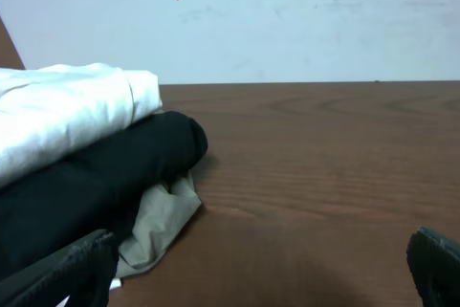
Is the garment near <169, 205> less than 0.28 m from where the fingers end? Write 1 for yes and 0 for no.
Answer:
1
Would the gripper have to move left or right to meet the cloth near <33, 114>?
Answer:
That's left.
